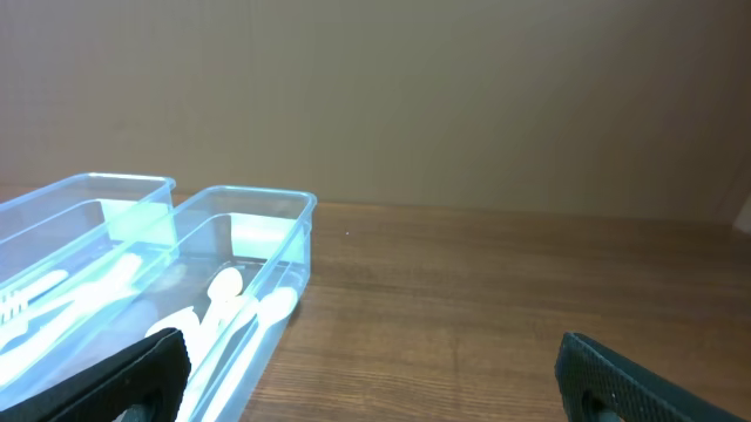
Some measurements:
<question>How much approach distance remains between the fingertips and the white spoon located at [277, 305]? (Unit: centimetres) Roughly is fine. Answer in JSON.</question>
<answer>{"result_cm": 23}</answer>
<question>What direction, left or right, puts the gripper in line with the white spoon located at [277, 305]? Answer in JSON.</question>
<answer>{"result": "left"}</answer>
